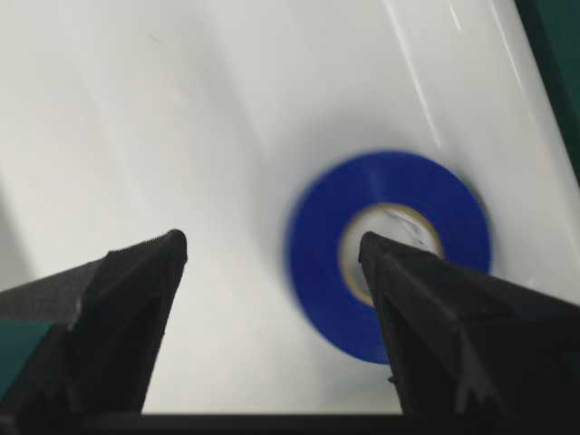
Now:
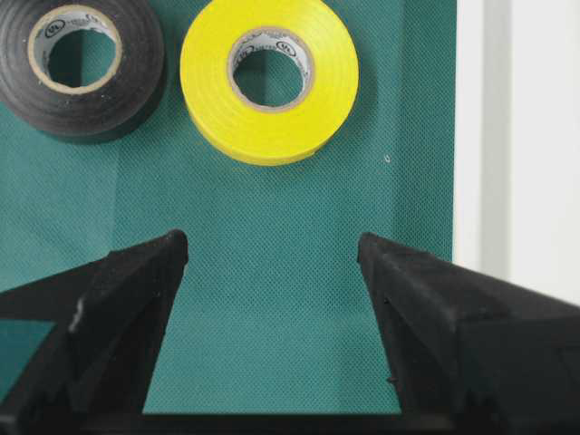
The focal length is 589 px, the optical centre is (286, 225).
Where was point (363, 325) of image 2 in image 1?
out of view
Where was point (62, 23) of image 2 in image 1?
out of view
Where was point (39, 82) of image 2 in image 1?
out of view
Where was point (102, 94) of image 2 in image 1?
out of view
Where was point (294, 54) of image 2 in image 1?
out of view
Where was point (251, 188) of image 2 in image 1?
out of view
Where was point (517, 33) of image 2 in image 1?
out of view
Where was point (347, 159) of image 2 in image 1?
out of view
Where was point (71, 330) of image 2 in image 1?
on the gripper
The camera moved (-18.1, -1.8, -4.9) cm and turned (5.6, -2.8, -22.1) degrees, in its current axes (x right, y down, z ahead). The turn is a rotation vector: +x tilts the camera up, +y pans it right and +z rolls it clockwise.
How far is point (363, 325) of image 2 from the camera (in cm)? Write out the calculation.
Match in image 1: out of view, so can't triangulate
Depth by eye ≈ 25.4 cm
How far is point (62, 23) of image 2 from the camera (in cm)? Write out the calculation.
Match in image 1: out of view, so can't triangulate
Depth by eye ≈ 24.3 cm
